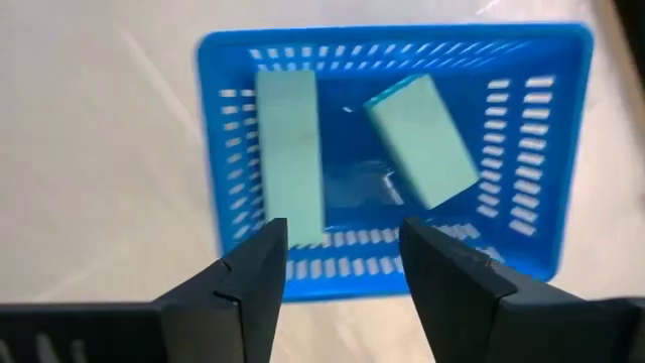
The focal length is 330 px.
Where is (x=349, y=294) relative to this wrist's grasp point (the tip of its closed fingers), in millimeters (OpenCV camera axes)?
(3, 35, 42)

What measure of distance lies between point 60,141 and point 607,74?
0.324m

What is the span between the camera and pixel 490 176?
0.186 metres

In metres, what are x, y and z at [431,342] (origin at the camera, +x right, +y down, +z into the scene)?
(0.029, 0.043, 0.085)

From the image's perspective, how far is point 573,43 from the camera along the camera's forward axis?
0.129 metres

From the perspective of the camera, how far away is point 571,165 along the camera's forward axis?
14.5 cm

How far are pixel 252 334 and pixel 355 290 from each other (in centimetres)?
9.0

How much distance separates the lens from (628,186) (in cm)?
21.2

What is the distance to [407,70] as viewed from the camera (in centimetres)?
17.1

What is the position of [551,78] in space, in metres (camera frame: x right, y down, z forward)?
(0.102, -0.045, 0.144)

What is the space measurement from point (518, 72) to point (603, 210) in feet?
0.419

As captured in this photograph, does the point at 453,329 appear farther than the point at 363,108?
No

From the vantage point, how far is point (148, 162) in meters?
0.191

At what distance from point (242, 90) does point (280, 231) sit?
8.1 cm

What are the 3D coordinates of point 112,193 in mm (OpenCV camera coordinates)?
(-124, 9, 194)

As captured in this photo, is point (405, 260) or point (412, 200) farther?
point (412, 200)

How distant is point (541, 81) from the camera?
149 mm

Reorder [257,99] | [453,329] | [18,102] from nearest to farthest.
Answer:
[453,329]
[257,99]
[18,102]

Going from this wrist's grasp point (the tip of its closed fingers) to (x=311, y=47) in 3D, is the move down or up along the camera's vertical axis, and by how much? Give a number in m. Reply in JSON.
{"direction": "up", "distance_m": 0.068}

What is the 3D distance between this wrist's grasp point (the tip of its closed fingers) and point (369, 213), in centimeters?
9.4

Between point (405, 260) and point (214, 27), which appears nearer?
point (405, 260)

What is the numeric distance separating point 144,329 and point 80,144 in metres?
0.196

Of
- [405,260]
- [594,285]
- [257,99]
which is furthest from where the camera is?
[594,285]

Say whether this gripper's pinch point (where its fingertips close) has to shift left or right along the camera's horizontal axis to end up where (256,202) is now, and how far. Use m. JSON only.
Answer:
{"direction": "left", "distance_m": 0.044}

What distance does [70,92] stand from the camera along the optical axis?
180 mm

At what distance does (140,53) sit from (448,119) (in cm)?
16.9

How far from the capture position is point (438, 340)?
0.264 feet
